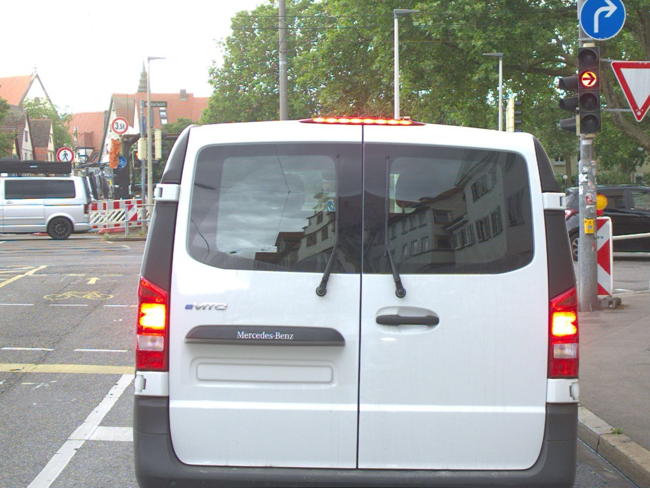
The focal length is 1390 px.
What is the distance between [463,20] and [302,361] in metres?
44.6

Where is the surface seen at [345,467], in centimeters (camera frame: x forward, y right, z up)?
(545, 8, -87)

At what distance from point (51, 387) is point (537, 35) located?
33656mm

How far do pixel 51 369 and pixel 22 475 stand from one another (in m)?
4.32

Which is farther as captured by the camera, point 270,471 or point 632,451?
point 632,451

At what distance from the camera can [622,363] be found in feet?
40.9

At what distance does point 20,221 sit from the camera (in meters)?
41.0

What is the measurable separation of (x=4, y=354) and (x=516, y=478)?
27.7 feet

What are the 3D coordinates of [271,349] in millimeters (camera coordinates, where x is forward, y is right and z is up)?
(5435, -210, -406)

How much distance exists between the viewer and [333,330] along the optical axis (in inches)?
215

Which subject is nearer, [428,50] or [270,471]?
[270,471]

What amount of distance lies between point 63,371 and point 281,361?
683cm

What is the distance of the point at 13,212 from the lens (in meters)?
40.9

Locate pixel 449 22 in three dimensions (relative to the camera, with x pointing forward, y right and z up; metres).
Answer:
(42.14, 3.77, 6.66)

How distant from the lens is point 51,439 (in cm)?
892

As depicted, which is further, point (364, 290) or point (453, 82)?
point (453, 82)

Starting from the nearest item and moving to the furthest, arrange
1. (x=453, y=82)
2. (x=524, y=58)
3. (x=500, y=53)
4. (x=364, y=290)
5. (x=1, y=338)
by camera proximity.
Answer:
(x=364, y=290) → (x=1, y=338) → (x=500, y=53) → (x=524, y=58) → (x=453, y=82)

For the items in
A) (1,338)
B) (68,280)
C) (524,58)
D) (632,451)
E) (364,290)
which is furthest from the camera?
(524,58)

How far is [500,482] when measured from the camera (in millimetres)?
5476

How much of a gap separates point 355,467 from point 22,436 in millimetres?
4179

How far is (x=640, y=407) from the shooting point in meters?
9.92

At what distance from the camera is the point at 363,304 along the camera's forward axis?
5425 mm

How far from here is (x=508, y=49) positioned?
41.7 m
